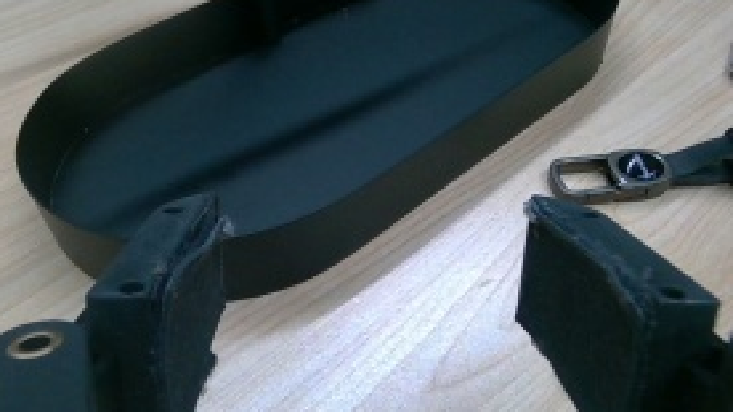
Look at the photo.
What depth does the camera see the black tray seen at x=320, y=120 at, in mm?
about 262 millimeters
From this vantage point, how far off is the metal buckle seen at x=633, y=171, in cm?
about 21.6 centimeters
